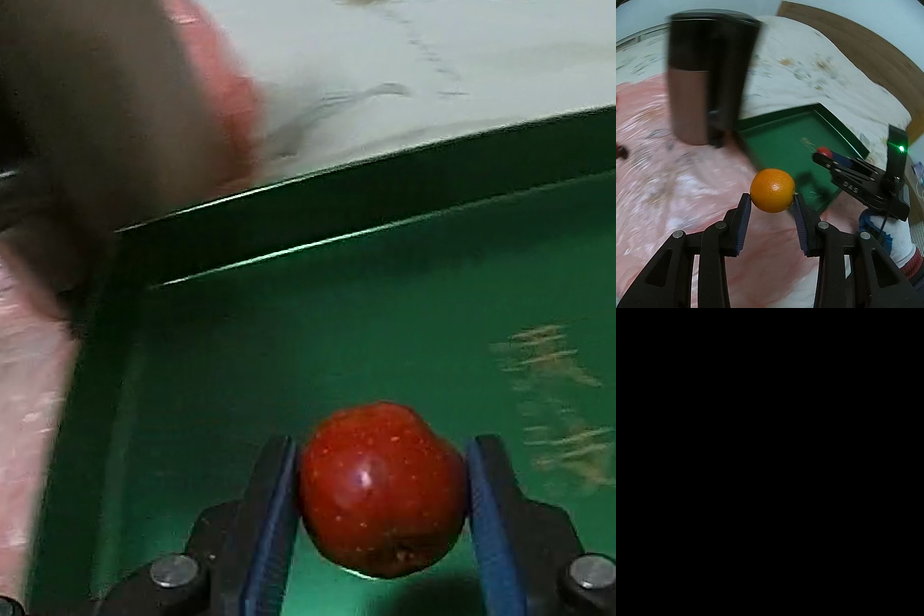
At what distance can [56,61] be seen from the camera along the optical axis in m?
0.213

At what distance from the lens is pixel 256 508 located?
0.301 feet

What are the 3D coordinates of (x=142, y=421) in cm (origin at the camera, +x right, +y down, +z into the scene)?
(-5.9, 4.0, 21.5)

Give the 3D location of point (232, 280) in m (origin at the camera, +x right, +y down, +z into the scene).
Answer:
(-0.031, -0.011, 0.253)

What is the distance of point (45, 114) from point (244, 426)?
14.0 cm

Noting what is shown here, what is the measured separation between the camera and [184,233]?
0.821 ft

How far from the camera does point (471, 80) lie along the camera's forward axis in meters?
0.298

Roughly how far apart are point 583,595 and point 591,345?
129 millimetres

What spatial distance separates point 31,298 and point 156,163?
0.300 ft

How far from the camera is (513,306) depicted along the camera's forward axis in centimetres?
20.1

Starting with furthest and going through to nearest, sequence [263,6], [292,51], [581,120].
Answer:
[263,6] → [292,51] → [581,120]

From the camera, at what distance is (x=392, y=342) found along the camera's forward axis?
207 millimetres

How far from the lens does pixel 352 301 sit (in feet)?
0.739

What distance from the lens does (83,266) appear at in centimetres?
26.2

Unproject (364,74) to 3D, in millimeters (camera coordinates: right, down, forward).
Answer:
(30, -131, 334)

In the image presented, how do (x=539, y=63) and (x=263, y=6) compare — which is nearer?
(x=539, y=63)

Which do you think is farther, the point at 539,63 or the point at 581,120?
the point at 539,63

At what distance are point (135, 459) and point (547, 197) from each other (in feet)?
0.601

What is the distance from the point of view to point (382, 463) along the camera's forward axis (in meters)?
0.101

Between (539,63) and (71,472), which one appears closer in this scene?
(71,472)

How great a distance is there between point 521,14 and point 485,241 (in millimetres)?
204

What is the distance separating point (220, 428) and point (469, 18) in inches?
11.48

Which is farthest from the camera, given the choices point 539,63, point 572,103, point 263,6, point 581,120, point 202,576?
point 263,6
